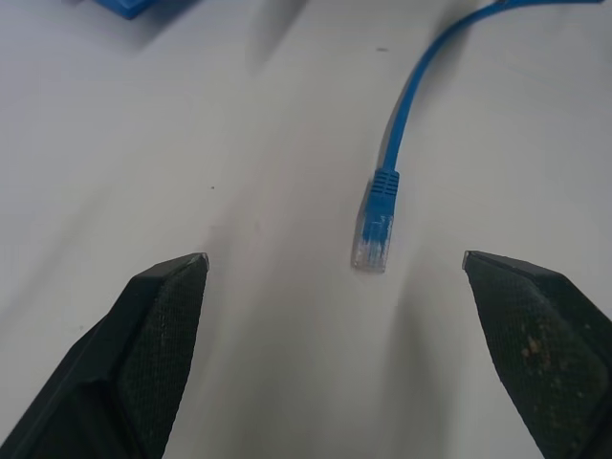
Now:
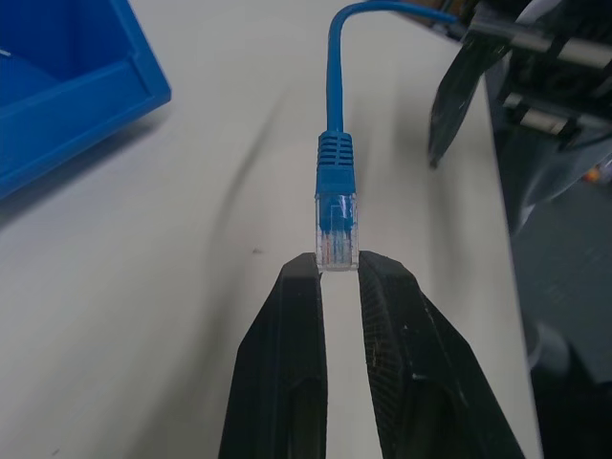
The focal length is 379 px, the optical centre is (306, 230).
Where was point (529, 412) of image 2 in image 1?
out of view
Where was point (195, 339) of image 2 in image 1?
[314, 121]
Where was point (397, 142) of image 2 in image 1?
out of view
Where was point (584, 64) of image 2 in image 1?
out of view
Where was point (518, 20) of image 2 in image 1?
out of view
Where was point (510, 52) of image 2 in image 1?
out of view
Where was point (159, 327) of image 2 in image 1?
[280, 110]
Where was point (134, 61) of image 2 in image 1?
out of view
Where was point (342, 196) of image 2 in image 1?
moved
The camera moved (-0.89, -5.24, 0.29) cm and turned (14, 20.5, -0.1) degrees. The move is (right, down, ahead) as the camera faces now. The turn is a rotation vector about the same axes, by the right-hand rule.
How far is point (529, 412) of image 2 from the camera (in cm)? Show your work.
In image 1: out of view, so can't triangulate
Depth by eye ≈ 18.7 cm
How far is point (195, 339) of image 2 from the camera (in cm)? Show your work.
In image 1: (314, 121)
Lens distortion: small
With the camera's turn undone = (314, 121) rotated by (-14, -20.5, 0.1) degrees = (175, 214)
Parallax in y = 214 - 339 = -125 px
Pixels from centre = 214 - 230 = -16 px
Depth = (focal length × move down - pixels from centre × move ahead) / parallax = (379 × (-5.24) - (-16) × 0.29) / (-125) = (-1985.96 - (-4.64)) / (-125) = -1981.32 / (-125) = 15.9 cm
